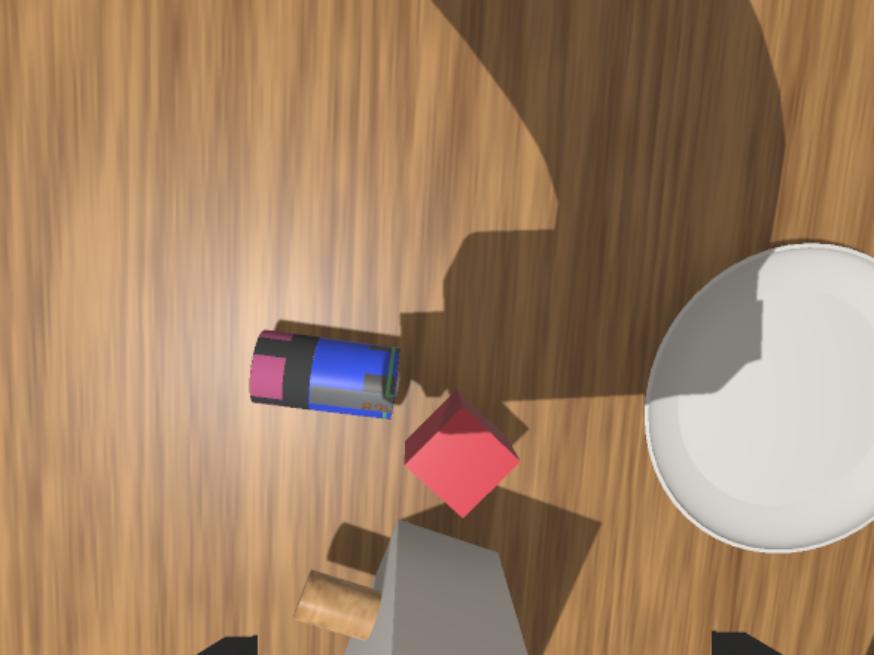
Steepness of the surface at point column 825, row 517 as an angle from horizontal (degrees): 23
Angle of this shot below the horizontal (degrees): 83
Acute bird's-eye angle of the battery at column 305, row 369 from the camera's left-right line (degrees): 8
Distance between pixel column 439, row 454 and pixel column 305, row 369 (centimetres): 6.8
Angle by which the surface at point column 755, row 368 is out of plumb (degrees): 90
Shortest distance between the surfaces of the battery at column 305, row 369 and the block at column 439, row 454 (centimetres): 1.6
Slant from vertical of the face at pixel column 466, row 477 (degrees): 90
